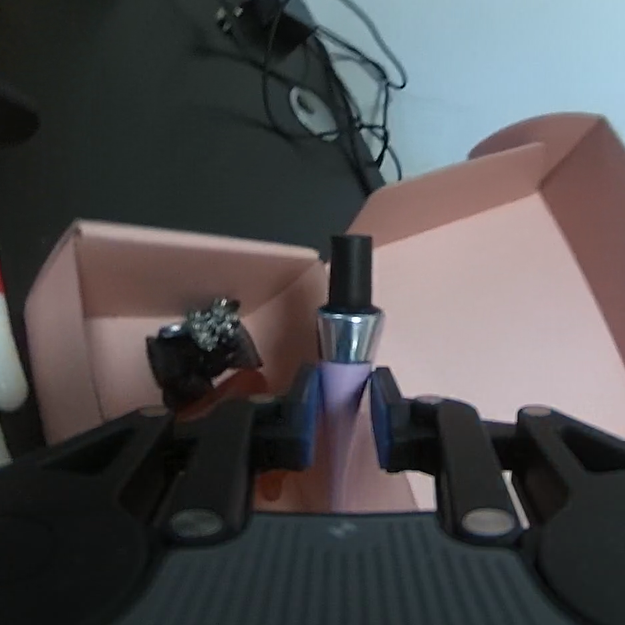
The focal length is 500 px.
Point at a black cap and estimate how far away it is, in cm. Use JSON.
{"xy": [353, 253], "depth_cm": 14.6}
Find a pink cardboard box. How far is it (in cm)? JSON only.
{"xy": [535, 273], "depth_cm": 21.5}
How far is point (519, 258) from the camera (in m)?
0.218
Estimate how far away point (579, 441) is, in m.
0.078
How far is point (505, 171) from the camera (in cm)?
20.0
